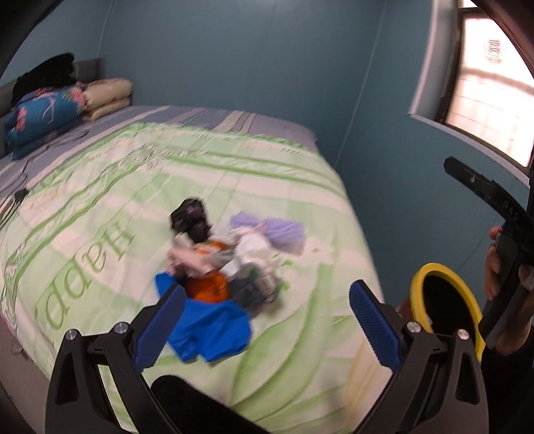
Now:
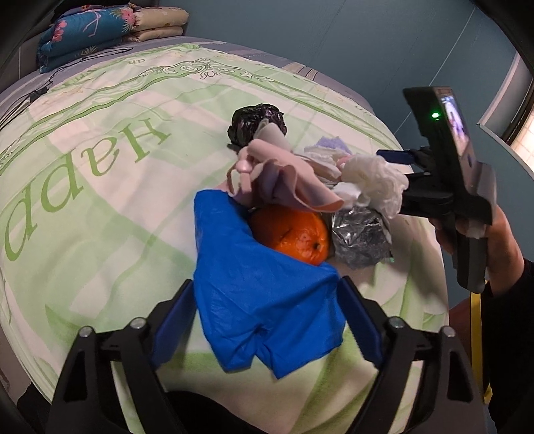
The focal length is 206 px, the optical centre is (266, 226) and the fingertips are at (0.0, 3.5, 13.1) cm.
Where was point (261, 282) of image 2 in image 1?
[187, 314]
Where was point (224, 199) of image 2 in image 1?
[168, 277]
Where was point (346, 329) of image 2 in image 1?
[255, 336]
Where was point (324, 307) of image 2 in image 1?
[232, 324]
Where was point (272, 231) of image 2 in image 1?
[193, 289]
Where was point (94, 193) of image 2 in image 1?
[99, 283]
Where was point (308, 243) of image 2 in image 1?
[212, 291]
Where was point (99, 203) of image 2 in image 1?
[104, 289]
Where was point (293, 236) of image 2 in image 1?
[204, 289]
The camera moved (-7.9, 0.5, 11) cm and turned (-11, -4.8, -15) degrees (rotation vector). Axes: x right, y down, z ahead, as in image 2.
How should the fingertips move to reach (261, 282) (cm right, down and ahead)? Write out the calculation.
Match in image 1: (187, 314)
Lens distortion: too large to triangulate
Depth by eye: about 9.7 cm
Right of the camera = (x - centre x) * depth / focal length = (261 - 266) * 9.7 / 206 = -0.2 cm
Down from the camera = (y - centre y) * depth / focal length = (282 - 226) * 9.7 / 206 = 2.6 cm
Offset = (right, down, depth) - fingertips = (-0.2, 2.6, 9.7) - (0.0, 3.5, 13.1) = (-0.2, -0.9, -3.4) cm
Between the fingers? maybe
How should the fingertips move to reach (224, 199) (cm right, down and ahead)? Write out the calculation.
Match in image 1: (168, 277)
Lens distortion: too large to triangulate
Depth by eye: about 12.9 cm
Right of the camera = (x - centre x) * depth / focal length = (224 - 266) * 12.9 / 206 = -2.6 cm
Down from the camera = (y - centre y) * depth / focal length = (199 - 226) * 12.9 / 206 = -1.7 cm
Offset = (right, down, depth) - fingertips = (-2.6, -1.7, 12.9) - (0.0, 3.5, 13.1) = (-2.6, -5.2, -0.2) cm
Between the fingers? no
